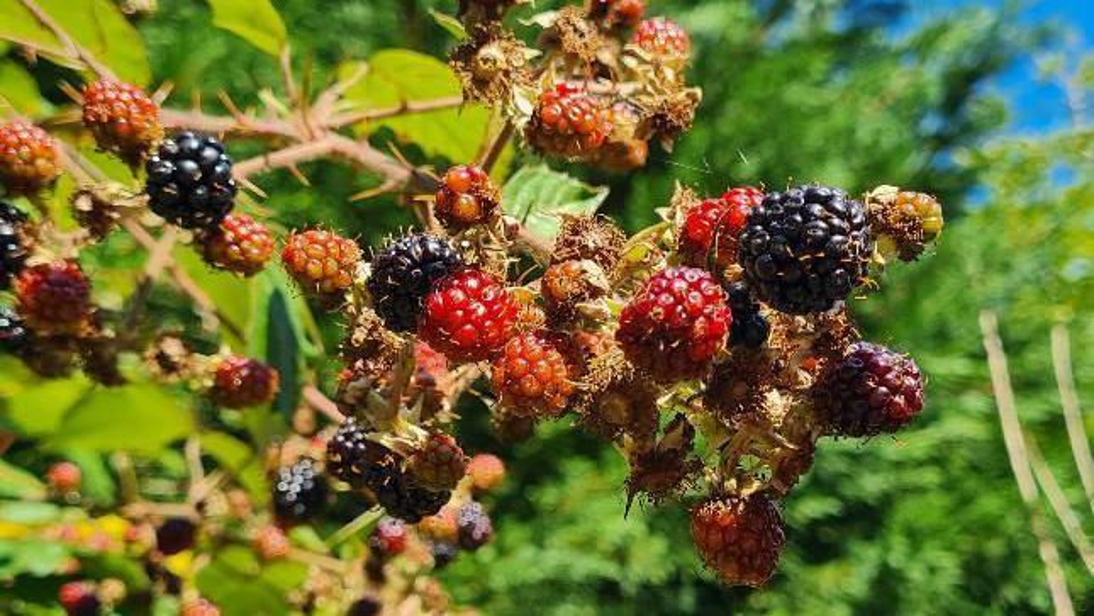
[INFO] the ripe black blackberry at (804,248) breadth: 1.9 centimeters
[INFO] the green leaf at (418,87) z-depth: 34.1 centimeters
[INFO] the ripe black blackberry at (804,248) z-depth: 21.6 centimeters
